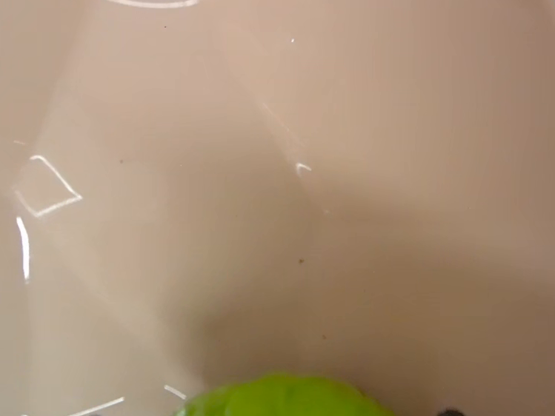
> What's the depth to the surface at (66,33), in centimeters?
Along the camera's viewing axis, the surface at (66,33) is 8.1 cm out.
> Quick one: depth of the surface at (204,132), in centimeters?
Seen from the camera, the surface at (204,132) lies at a depth of 9.5 cm.
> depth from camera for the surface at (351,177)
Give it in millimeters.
The depth of the surface at (351,177) is 96 mm.
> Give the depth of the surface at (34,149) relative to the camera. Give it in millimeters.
Relative to the camera, the surface at (34,149) sits at a depth of 97 mm.
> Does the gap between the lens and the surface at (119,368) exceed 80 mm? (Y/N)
Y.
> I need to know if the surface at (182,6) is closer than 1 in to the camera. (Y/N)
N.
